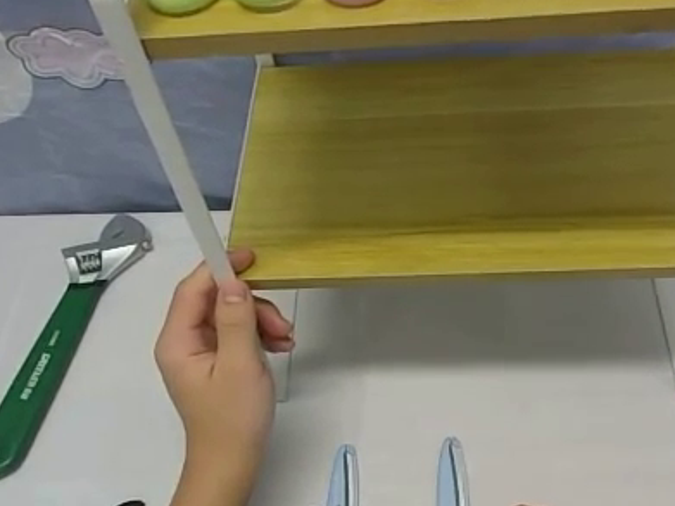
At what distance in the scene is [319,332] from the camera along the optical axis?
617 millimetres

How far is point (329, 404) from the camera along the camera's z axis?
573mm

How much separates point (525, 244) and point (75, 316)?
0.384 m

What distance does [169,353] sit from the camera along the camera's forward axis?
44.7cm

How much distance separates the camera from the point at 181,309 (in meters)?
0.448

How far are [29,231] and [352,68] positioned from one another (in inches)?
13.43

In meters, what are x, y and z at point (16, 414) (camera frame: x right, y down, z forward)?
(-0.228, 0.129, 0.591)

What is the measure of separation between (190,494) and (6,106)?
370 millimetres

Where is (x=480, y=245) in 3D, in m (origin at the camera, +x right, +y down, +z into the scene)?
(0.078, -0.004, 0.441)

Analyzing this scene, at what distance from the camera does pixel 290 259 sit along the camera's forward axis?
45.2 centimetres

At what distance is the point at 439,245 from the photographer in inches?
17.53

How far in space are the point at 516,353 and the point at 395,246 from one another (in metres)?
0.180

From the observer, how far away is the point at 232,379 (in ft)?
1.442

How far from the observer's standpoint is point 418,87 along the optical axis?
1.709 ft

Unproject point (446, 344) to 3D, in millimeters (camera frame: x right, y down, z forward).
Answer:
(80, 74, 588)

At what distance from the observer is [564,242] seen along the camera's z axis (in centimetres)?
43.7
